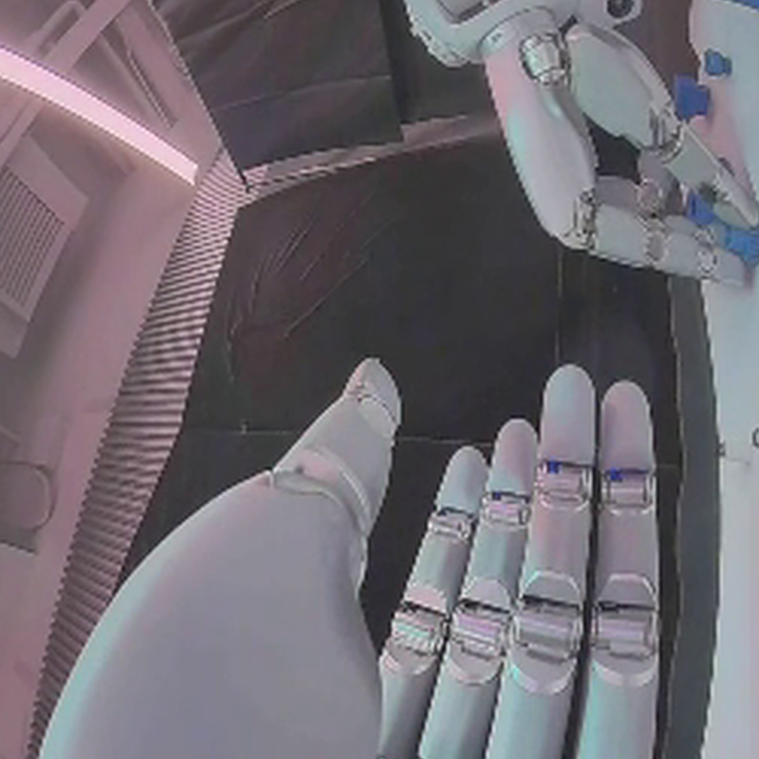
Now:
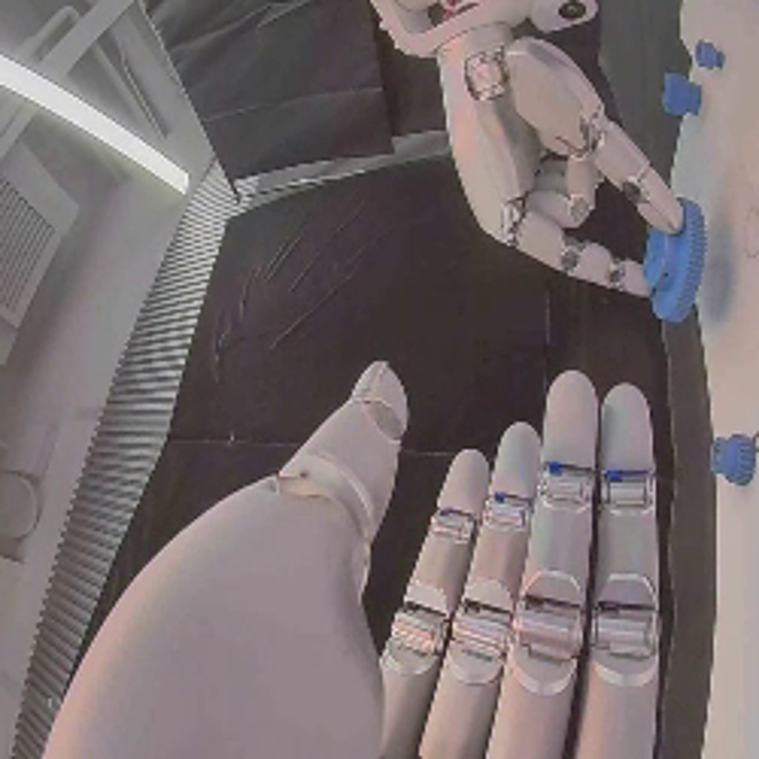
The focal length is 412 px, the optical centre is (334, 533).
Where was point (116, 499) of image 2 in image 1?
[132, 490]
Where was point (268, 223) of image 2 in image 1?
[278, 212]
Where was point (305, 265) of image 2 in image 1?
[315, 255]
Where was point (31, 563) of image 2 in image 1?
[46, 553]
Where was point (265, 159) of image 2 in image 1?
[275, 148]
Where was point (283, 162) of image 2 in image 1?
[294, 150]
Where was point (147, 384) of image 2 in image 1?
[158, 374]
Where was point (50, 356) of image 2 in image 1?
[61, 349]
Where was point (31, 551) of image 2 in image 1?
[46, 541]
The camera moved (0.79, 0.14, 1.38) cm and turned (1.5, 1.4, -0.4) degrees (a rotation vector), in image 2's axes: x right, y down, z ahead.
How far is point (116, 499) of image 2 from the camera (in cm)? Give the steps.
Same point in image 1: (132, 490)
Lens distortion: too large to triangulate
Depth by eye ~ 125.0 cm
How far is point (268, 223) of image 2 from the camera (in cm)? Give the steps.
Same point in image 1: (278, 212)
Lens distortion: too large to triangulate
Depth by eye ~ 120.7 cm
